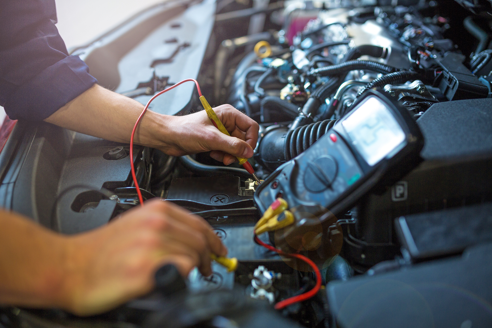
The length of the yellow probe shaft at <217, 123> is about 4.1 in.
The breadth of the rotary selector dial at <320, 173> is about 1.6 in.
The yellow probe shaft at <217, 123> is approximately 0.3 in in width.
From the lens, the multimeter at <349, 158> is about 13.8 in away.
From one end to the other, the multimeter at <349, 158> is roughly 6.6 in.
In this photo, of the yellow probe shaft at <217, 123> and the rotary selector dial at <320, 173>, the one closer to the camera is the rotary selector dial.
